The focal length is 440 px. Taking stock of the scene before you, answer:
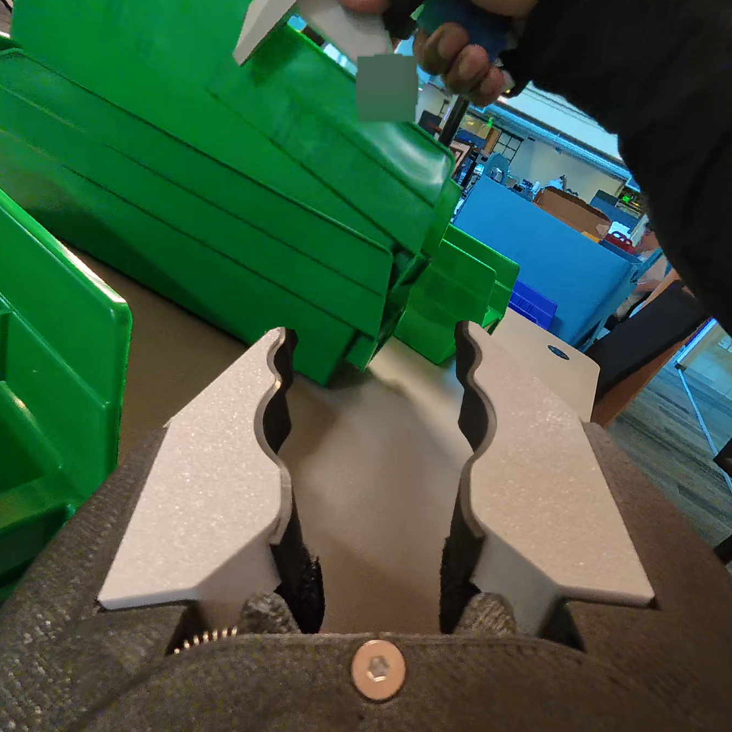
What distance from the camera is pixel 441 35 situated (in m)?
0.251

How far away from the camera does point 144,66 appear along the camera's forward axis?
25.1cm

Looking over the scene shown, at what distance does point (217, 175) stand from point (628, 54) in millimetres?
228

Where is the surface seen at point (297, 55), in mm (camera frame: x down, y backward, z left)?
(-160, -231, 34)

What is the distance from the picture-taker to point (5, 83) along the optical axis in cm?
27.0

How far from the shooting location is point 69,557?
6.7 centimetres

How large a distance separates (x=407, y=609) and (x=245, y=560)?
5.92 inches

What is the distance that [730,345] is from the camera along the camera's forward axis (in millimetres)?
4579

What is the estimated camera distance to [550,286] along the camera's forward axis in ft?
2.944

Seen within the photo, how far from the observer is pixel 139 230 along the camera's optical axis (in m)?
0.285

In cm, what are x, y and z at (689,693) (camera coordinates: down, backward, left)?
(3.9, -5.0, -3.8)

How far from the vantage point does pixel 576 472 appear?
0.079 m

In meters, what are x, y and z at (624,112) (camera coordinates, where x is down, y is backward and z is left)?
(-0.141, -0.244, -0.146)

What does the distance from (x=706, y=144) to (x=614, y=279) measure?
683 millimetres

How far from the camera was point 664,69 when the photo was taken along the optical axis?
222 mm

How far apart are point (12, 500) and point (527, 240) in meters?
0.949
